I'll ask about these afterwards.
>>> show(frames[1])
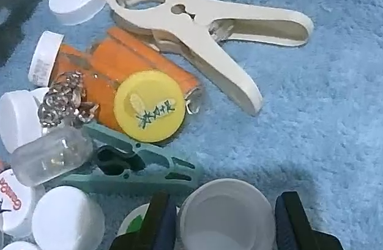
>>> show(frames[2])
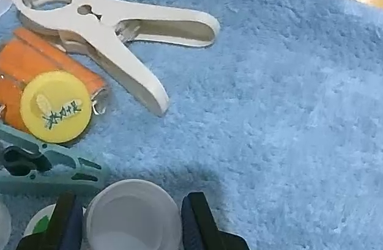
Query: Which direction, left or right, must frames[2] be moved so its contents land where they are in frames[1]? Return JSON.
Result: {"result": "right"}
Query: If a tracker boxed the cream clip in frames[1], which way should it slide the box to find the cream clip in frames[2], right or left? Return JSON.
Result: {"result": "left"}
